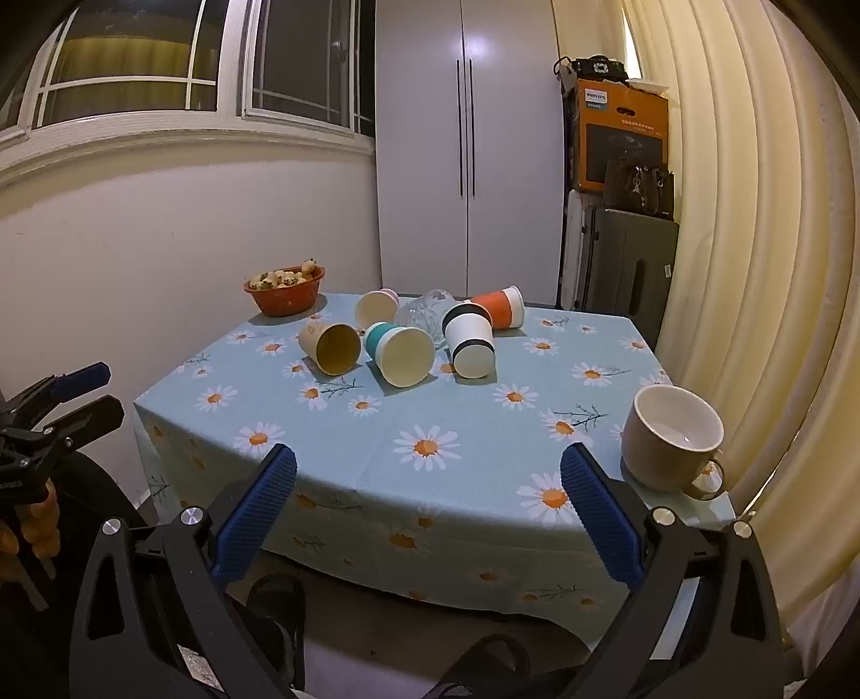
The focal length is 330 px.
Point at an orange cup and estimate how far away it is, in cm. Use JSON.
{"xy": [503, 307], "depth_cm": 52.1}
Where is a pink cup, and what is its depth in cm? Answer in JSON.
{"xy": [377, 307], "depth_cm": 53.6}
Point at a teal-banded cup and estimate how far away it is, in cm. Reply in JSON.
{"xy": [398, 352], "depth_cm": 39.6}
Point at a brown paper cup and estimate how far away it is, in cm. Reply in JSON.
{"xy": [331, 347], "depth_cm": 45.1}
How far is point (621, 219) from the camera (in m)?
0.988
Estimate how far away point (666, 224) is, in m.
0.929
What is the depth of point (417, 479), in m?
0.284
